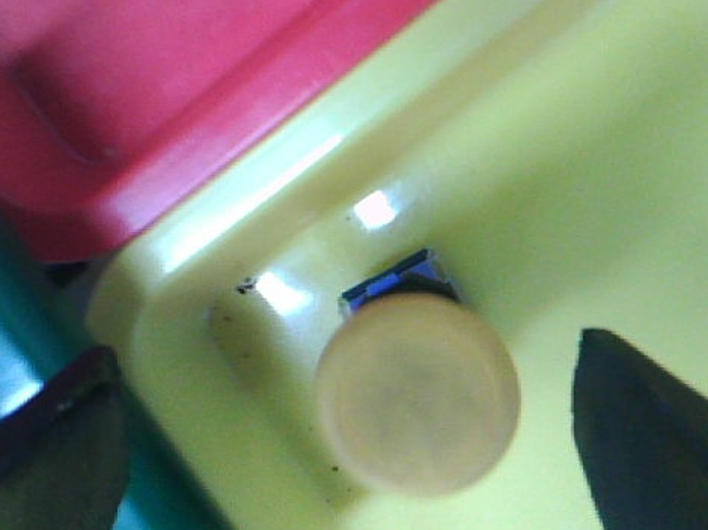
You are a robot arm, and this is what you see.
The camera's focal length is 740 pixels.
How far from the camera would you say the yellow button is? Use metres. Answer: 0.137m
Could a parallel gripper set to 0.07m close around the yellow button? (yes/no) Answer: yes
